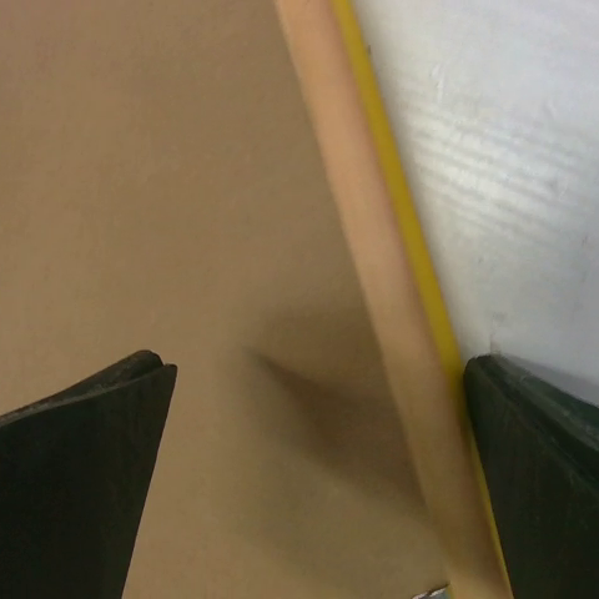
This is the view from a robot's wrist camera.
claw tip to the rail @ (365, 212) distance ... 4.4 cm.
